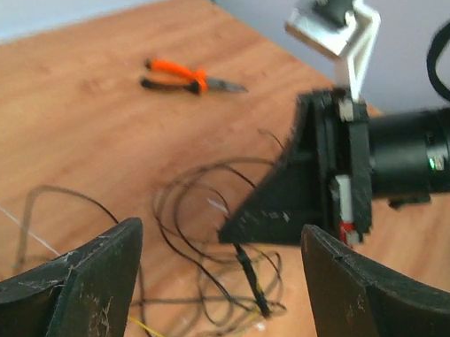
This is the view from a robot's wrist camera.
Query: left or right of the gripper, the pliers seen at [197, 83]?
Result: The pliers seen at [197, 83] lies to the gripper's left.
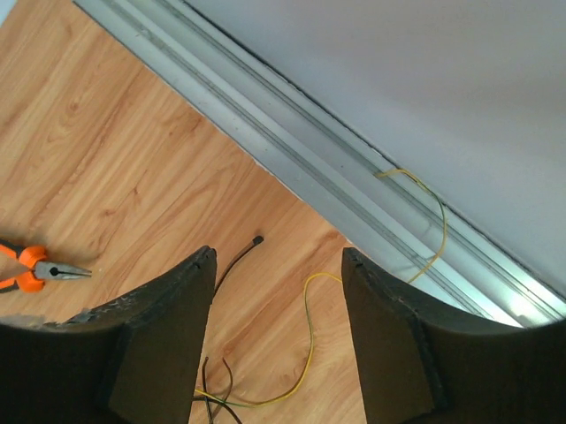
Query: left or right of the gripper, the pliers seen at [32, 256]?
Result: The pliers seen at [32, 256] lies to the gripper's left.
